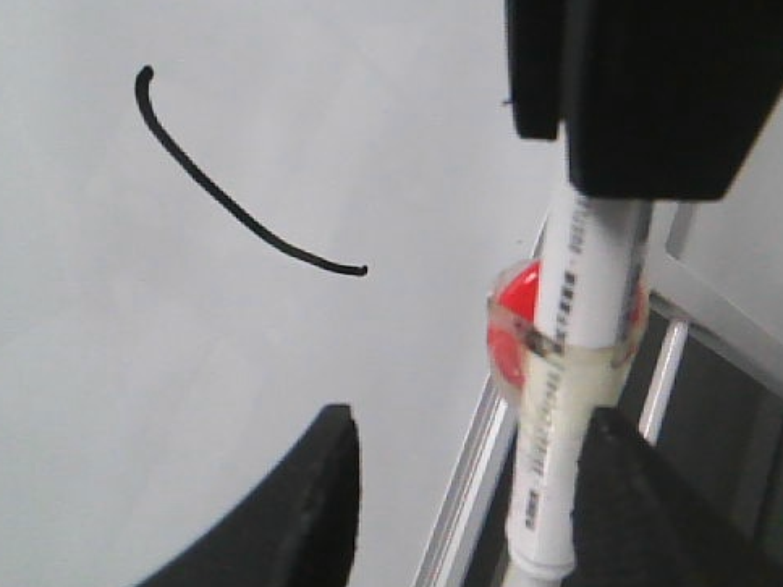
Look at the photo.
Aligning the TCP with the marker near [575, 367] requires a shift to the right.
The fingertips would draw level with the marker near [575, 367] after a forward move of 6 millimetres.
